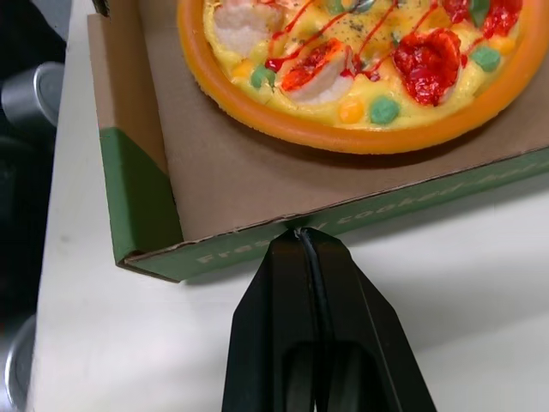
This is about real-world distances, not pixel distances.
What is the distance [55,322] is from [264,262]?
11.2 centimetres

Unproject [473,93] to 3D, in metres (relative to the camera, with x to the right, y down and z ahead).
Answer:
(0.077, -0.044, 0.130)

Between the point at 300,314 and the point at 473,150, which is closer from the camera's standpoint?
the point at 300,314

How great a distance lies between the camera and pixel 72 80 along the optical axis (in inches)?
7.08

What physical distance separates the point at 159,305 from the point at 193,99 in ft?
0.320

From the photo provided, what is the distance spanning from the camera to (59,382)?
13.0cm

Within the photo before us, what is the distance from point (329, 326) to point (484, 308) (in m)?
0.090

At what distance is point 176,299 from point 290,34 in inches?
4.77

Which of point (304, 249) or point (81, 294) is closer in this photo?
point (304, 249)

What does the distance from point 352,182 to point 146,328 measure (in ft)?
0.335

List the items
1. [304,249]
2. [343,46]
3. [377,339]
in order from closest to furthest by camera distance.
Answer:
[377,339]
[304,249]
[343,46]

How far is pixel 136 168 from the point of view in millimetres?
116

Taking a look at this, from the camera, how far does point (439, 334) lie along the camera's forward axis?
4.72 inches

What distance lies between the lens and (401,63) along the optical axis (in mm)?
132

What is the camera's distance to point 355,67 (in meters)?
0.135

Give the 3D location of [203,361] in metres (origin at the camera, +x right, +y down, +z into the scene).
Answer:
(-0.027, 0.058, 0.127)

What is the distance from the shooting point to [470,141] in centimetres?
14.4

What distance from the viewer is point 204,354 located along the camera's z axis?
0.420 ft

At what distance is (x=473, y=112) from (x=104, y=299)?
16.5 cm

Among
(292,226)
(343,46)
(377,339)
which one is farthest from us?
(343,46)

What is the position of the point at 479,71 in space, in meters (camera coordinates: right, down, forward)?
(0.079, -0.053, 0.131)

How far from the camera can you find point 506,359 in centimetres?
11.4

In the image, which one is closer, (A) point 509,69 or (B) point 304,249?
(B) point 304,249
